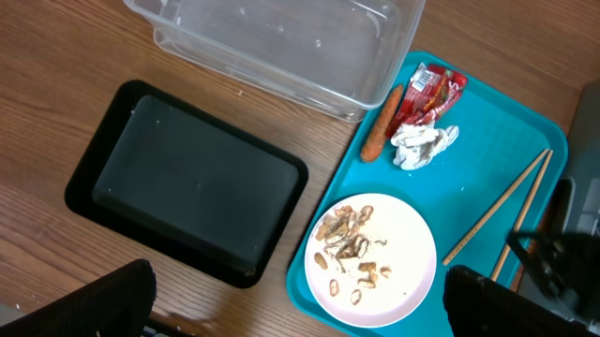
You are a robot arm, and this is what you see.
Q1. If the gripper moves right in the camera's view, relative to the red wrapper is it heading toward it or away from it?
A1. Toward it

Q2. Stitching this image onto the left end of a panorama, would the plate located at [397, 225] sit nearer the stitch line than the far edge?
A2. Yes

